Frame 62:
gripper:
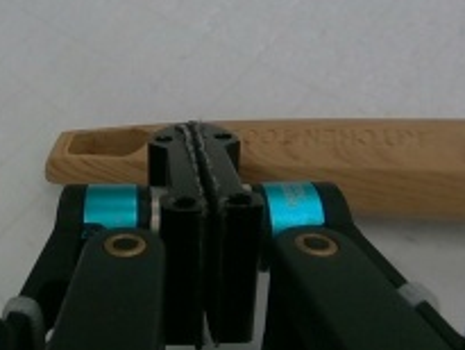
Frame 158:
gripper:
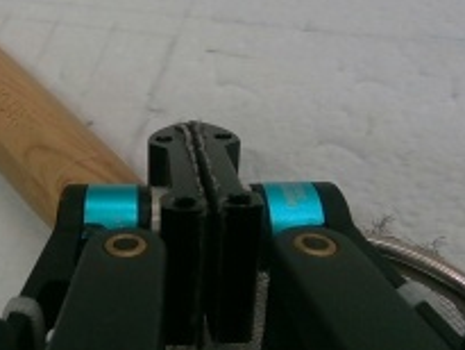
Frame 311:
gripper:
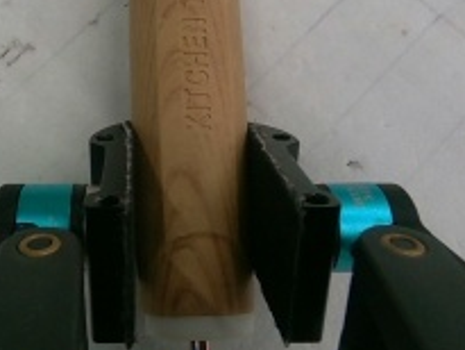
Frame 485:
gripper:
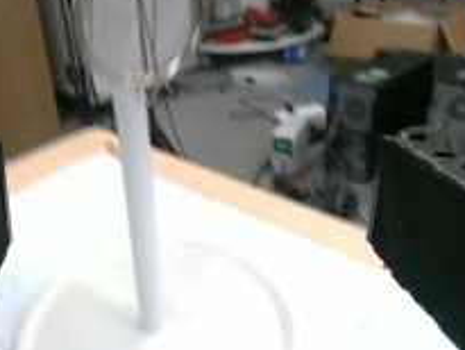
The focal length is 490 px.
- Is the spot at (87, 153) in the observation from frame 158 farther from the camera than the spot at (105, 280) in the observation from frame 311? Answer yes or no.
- Yes.
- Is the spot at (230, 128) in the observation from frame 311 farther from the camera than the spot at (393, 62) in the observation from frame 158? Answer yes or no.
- No.
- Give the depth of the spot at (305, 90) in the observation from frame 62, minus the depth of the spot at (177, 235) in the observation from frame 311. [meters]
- 0.062 meters.
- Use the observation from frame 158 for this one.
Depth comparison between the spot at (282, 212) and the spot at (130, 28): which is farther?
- The spot at (130, 28).
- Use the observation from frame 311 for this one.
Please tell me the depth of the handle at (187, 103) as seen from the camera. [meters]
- 0.082 meters.
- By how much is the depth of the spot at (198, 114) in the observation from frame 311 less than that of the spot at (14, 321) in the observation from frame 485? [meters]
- 0.305 meters.
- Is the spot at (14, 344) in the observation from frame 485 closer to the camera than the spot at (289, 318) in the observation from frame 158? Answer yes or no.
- No.
